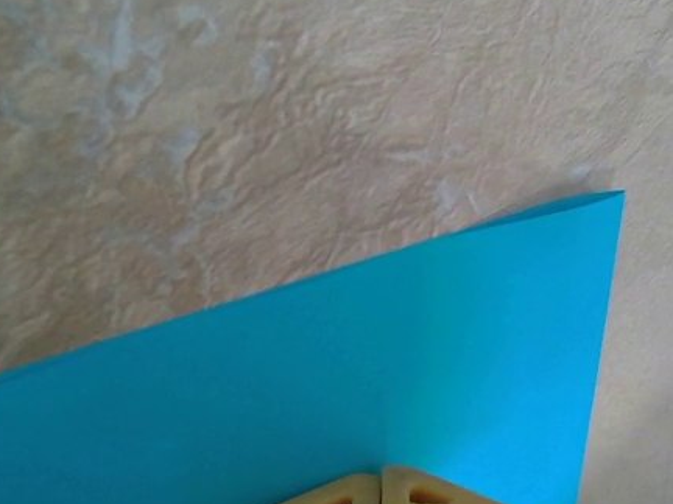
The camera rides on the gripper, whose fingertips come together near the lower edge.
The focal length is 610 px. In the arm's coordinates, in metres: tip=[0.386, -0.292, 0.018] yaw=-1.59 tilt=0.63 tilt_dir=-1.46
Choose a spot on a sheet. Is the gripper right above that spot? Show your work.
Sheet: at (348, 372)
Where the gripper would land: (376, 494)
Offset right in the image ≈ -0.005 m
Offset up in the image ≈ 0.025 m
Image right, in the arm's axes = (cos(yaw), sin(yaw)) = (cos(-1.59), sin(-1.59)) = (-0.019, -1.000)
Image up, in the arm's axes = (-sin(yaw), cos(yaw)) = (1.000, -0.019)
Move = offset right × image right + offset up × image up = -0.005 × (-0.019, -1.000) + 0.025 × (1.000, -0.019) = (0.025, 0.005) m
New position = tip + move = (0.386, -0.292) + (0.025, 0.005) = (0.411, -0.287) m
Distance to move = √(0.025² + 0.005²) = 0.025 m
Lined up (within 0.02 m)? 0.025 ≥ 0.02, so no
